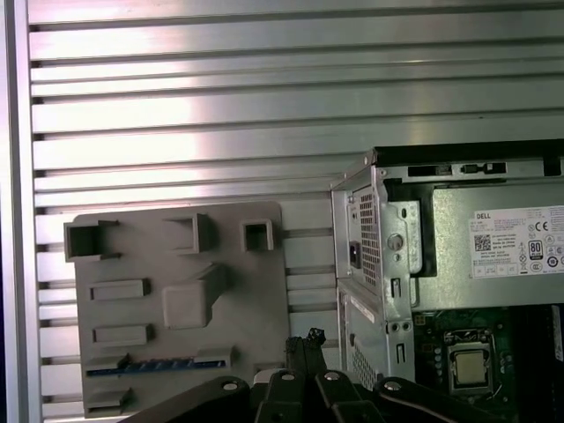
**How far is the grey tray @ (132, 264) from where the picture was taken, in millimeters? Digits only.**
362

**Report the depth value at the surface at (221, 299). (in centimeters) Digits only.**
36

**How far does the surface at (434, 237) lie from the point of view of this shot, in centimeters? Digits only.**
21

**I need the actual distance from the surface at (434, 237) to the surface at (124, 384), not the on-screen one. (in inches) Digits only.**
13

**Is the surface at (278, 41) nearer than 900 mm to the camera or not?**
Yes.

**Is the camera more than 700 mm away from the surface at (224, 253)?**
No.

